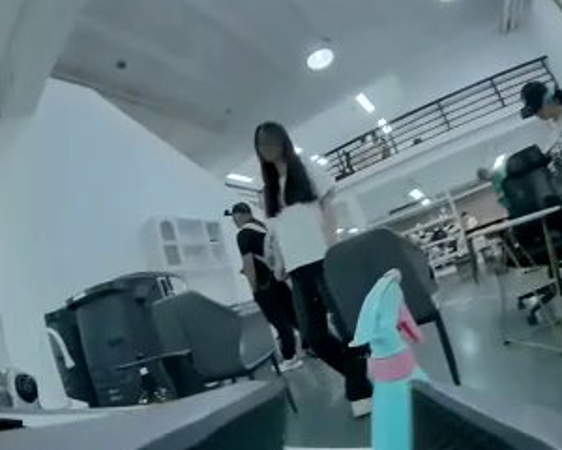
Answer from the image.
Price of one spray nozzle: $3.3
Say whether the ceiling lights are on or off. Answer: On
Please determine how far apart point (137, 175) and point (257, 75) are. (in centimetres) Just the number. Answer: 423
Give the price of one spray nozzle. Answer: One spray nozzle costs $3.3.
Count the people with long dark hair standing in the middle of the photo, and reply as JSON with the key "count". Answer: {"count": 1}
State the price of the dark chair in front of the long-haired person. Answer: Can't tell from the photo
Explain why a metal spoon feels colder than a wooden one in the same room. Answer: Metal conducts heat away from your hand faster than wood does.
